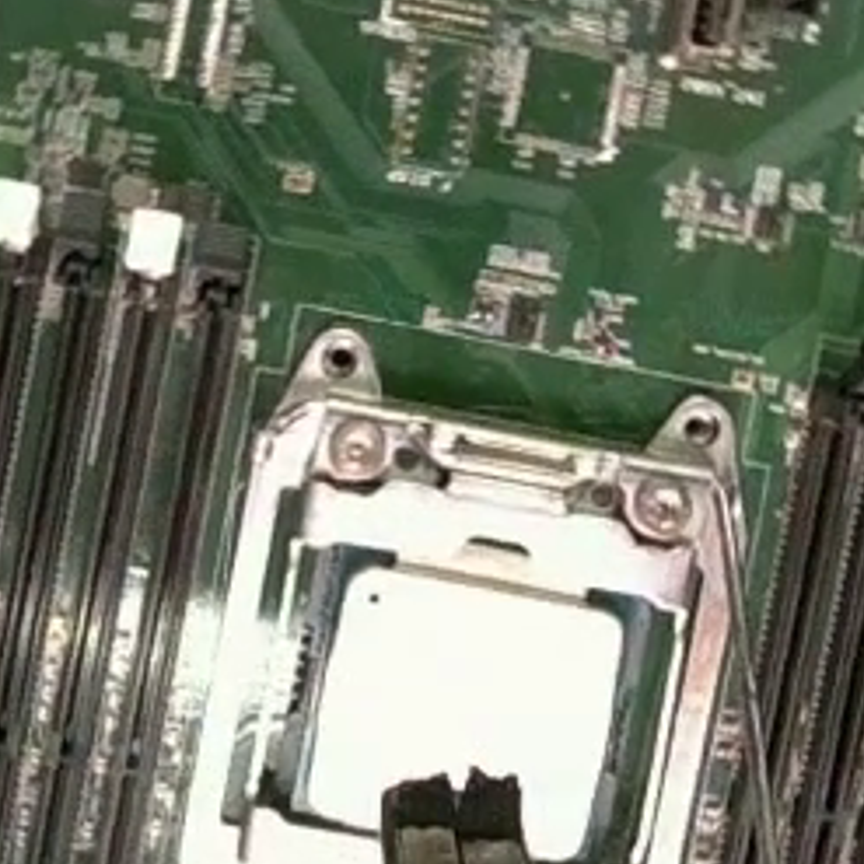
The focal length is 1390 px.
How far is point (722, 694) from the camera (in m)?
0.21
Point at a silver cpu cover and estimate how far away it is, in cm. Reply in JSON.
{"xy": [459, 596], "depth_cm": 20.3}
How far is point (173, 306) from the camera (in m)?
0.21
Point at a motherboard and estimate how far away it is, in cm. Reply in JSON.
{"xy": [718, 327], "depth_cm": 21.1}
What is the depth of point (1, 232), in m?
0.19
